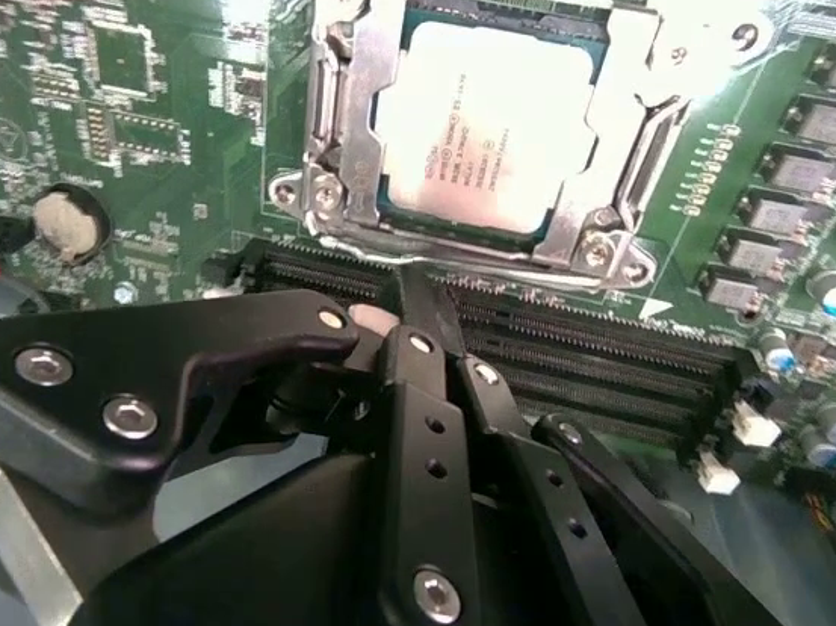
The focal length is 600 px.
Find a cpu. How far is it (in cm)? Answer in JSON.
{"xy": [490, 126], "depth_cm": 13.4}
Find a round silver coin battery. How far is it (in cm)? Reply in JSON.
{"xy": [67, 221], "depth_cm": 17.7}
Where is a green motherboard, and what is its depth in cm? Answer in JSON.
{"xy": [151, 111], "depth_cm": 15.8}
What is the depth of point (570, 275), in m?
0.157
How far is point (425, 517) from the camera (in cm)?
7.5
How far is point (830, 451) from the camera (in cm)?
16.5
